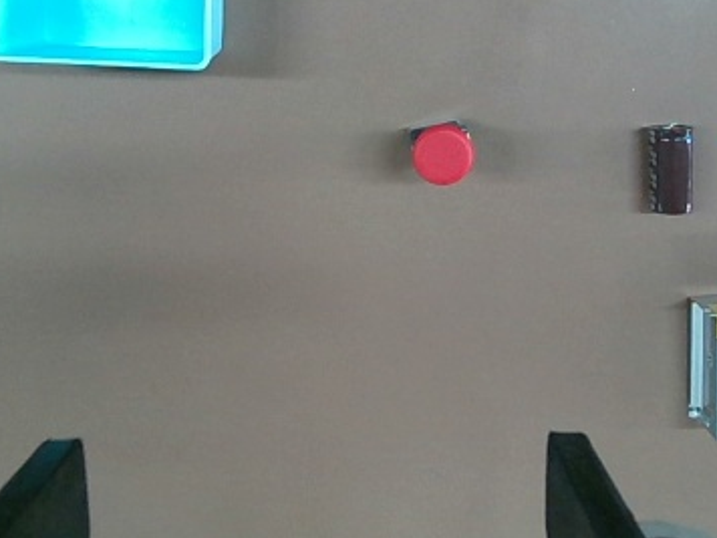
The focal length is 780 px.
> is the red button seen at (444, 156) on the gripper's right side
A. Yes
B. No
A
> The red button seen at (444, 156): how far in front of the fingers, along the direction the hand points?
A. 21.2 centimeters
B. 33.0 centimeters
C. 51.6 centimeters
D. 80.5 centimeters
B
